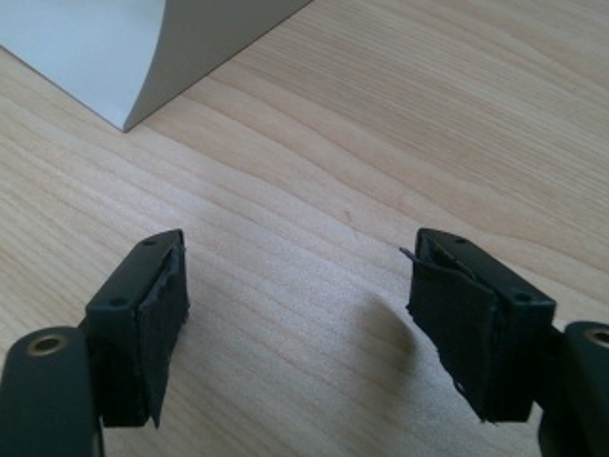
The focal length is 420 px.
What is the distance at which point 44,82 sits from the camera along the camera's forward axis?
0.138 metres

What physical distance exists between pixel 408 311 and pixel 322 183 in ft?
0.155

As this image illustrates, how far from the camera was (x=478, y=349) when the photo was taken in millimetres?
75

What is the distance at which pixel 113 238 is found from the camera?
11.3 cm

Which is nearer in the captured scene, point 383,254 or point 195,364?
point 195,364

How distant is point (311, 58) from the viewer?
0.167m

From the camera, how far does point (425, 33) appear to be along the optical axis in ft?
0.615

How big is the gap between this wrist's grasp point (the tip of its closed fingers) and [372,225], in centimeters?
2.9

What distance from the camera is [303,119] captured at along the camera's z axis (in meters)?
0.149

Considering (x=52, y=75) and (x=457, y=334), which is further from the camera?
(x=52, y=75)

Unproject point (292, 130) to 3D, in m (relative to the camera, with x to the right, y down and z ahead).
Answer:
(-0.005, -0.034, 0.145)

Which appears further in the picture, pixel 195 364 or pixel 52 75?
pixel 52 75

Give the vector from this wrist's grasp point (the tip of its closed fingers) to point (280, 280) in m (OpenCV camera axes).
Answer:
(-0.005, 0.008, 0.003)

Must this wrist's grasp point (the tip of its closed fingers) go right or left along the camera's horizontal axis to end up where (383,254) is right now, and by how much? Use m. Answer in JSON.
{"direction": "right", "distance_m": 0.025}

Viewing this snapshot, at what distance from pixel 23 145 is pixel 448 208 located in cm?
13.8

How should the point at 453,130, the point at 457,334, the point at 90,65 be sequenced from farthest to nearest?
1. the point at 453,130
2. the point at 90,65
3. the point at 457,334

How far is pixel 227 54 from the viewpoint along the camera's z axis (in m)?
0.157

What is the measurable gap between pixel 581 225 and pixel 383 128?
0.236 feet

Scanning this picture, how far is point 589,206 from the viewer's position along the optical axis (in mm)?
149

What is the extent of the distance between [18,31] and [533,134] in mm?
196

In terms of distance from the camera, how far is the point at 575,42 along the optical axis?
0.200 m

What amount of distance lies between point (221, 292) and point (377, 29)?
13.8 centimetres

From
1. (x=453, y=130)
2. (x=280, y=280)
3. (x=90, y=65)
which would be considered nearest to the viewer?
(x=280, y=280)

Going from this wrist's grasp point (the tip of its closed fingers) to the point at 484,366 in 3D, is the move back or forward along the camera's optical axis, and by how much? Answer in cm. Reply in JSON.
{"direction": "back", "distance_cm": 4.0}

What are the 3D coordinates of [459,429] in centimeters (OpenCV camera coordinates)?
(3.7, 4.9, 10.3)

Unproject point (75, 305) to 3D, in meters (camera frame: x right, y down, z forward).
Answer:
(-0.059, 0.020, 0.101)

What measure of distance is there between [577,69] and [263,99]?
0.459 feet
